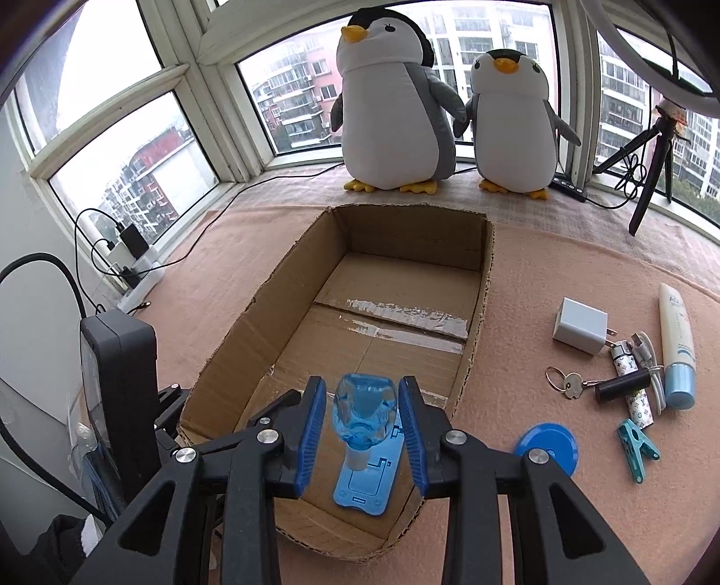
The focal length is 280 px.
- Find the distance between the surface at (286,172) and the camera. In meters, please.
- 0.562 m
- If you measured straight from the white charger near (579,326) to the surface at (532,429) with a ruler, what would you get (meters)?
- 0.092 m
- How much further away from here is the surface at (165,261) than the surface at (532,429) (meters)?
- 0.319 m
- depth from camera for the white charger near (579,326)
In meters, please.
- 0.171 m
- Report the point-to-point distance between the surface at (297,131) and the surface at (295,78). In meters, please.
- 0.135 m
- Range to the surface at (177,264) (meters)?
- 0.441 m
